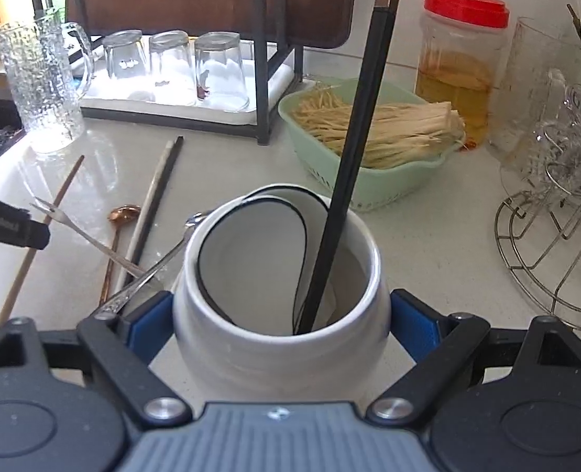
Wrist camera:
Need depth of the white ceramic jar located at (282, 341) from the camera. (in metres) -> 0.096
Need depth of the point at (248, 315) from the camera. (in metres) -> 0.137
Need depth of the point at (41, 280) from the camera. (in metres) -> 0.259
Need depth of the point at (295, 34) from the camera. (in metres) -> 0.371
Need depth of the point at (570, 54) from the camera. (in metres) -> 0.282
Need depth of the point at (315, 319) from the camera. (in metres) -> 0.140
